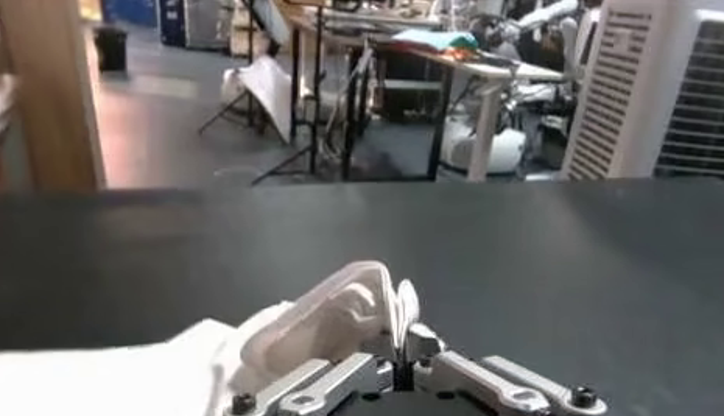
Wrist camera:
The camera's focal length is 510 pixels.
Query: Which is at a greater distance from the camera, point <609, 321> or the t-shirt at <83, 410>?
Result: point <609, 321>
